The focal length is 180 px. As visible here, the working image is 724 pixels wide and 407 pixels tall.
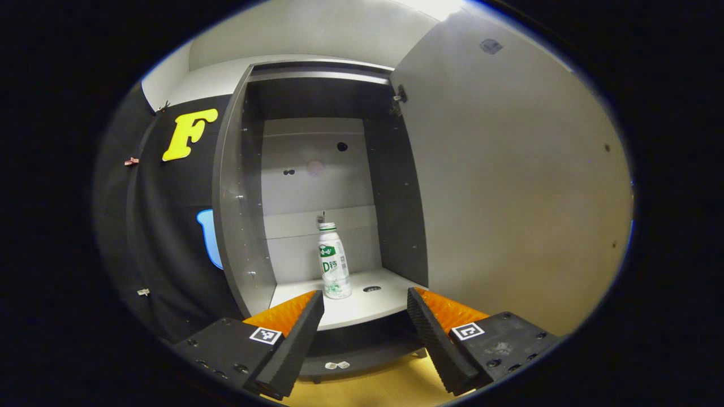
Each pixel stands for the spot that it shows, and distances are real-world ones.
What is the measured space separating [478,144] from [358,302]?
407mm

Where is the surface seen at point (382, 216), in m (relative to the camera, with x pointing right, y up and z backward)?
(0.069, -0.041, -0.565)

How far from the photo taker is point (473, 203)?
231 millimetres

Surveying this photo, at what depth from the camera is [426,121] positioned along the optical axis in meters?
0.299

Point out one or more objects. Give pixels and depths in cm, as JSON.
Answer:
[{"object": "grey cabinet", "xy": [238, 186], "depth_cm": 29.5}, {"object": "pale shelf", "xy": [362, 308], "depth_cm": 31.5}, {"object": "white bottle", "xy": [334, 260], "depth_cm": 38.8}]

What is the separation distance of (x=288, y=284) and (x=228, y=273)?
350mm

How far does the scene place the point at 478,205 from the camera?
0.223 m

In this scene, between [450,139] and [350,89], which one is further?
[350,89]

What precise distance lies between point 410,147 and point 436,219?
0.600 ft

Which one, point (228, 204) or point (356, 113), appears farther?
point (356, 113)

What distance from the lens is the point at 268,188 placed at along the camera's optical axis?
0.516 metres

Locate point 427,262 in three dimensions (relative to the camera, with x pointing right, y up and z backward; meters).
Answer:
(0.143, -0.136, -0.346)

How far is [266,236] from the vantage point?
1.631 ft

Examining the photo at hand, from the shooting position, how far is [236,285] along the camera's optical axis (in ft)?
0.661

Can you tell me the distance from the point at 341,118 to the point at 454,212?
54.6cm

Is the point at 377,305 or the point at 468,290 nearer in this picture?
the point at 468,290

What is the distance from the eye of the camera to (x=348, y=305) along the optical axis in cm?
33.5

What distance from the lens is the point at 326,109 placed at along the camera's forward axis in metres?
0.508
